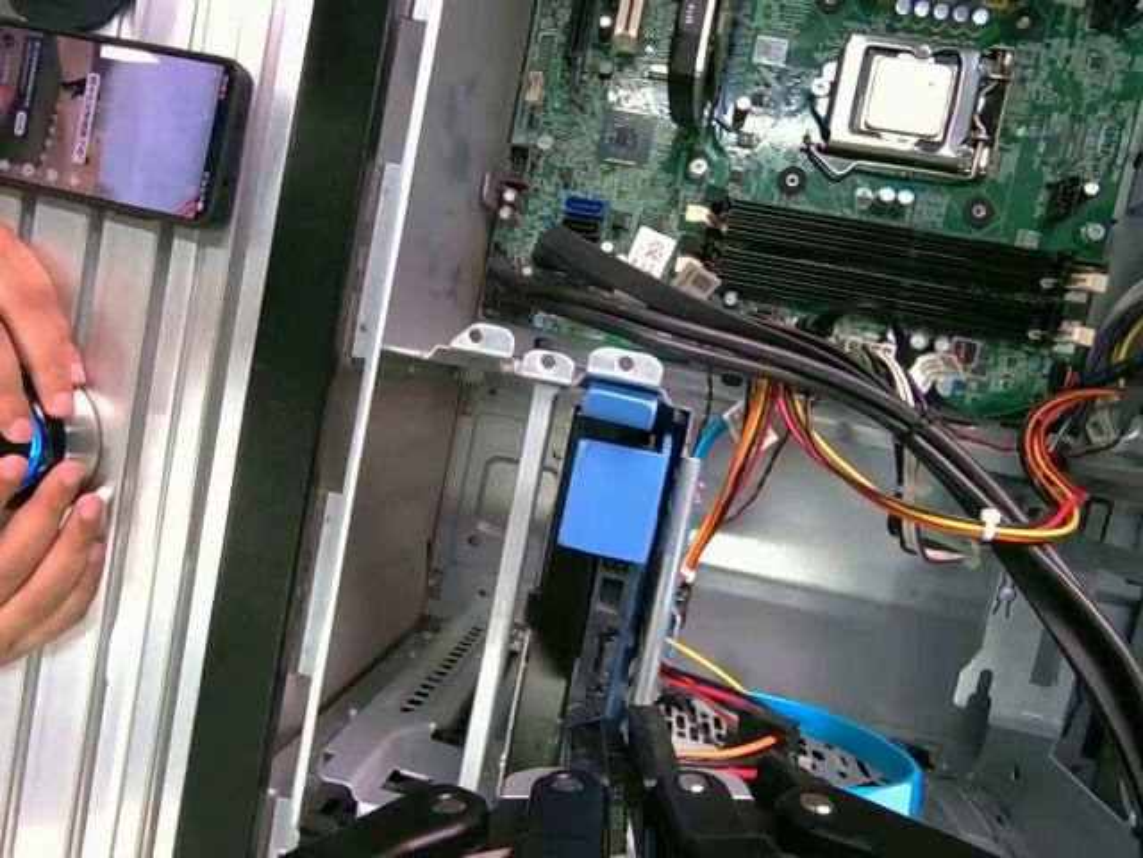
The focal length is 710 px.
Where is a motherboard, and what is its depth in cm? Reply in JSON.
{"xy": [795, 159], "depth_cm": 29.5}
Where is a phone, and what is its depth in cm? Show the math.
Pixel: (113, 124)
Edge pixels: (101, 205), (129, 41)
Size in pixels = √((129 − 101)² + (205 − 41)²) = 166 px
True size ≈ 7.9 cm
Depth = focal length × true size ÷ size in pixels = 710 × 7.9 ÷ 166 = 33.8 cm
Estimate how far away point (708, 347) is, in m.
0.235
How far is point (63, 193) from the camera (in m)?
0.348
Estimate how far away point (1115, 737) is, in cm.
18.7
